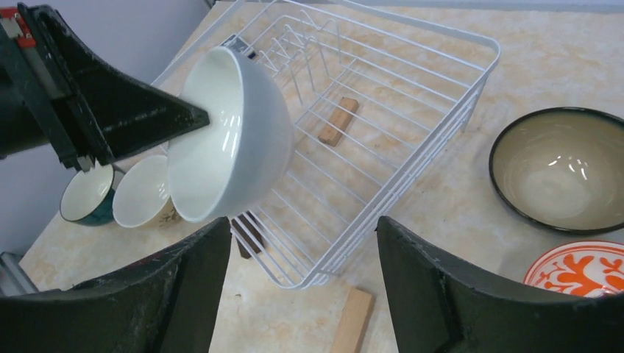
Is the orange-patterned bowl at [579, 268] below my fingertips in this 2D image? yes
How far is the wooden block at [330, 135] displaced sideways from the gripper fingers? right 3.1 centimeters
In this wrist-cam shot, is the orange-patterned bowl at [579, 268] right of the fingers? yes
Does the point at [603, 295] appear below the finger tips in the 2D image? yes
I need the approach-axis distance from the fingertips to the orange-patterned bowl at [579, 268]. roughly 3.4 centimeters
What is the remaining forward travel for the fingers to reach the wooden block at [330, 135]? roughly 25.5 centimeters
